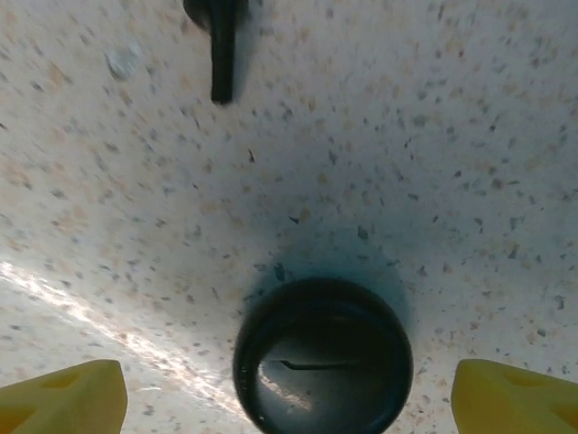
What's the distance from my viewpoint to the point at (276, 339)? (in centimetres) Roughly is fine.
11 centimeters
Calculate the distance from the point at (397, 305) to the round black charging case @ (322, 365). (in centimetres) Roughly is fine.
3 centimeters
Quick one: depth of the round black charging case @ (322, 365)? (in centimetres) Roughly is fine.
11 centimeters
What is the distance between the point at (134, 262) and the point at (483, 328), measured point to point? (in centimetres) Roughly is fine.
11 centimeters
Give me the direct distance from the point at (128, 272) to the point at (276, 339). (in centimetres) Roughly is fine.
5 centimeters
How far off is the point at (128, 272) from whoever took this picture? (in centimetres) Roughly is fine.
13 centimeters
